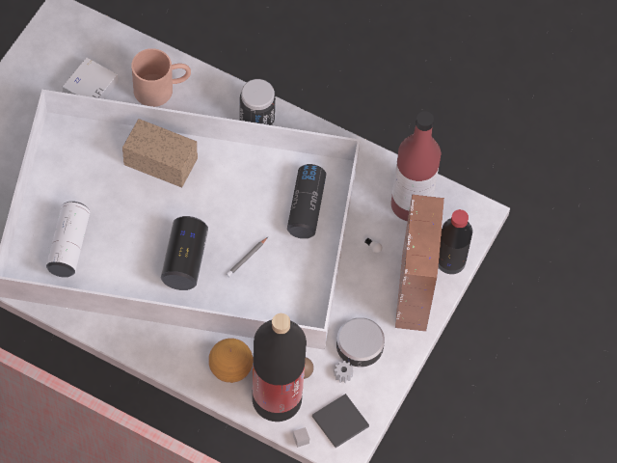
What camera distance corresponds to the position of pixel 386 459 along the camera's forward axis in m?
4.215

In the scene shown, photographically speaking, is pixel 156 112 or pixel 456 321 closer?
pixel 156 112

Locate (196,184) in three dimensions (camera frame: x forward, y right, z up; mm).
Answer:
(3740, -209, 87)

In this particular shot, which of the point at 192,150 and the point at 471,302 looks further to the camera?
the point at 471,302

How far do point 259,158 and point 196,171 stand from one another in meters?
0.122

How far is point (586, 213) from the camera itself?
14.818 feet

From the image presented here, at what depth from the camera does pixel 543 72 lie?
469.3 centimetres

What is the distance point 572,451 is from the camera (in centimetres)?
423.9

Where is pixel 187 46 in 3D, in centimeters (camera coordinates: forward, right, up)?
(469.3, -28.3, 43.1)

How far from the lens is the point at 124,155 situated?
3.722 metres

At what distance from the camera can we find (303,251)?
3.681 m

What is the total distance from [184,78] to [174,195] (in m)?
0.241

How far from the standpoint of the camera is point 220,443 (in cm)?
422.0

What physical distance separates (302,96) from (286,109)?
2.665 feet

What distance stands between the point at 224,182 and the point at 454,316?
841 mm

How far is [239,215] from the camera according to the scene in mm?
3712
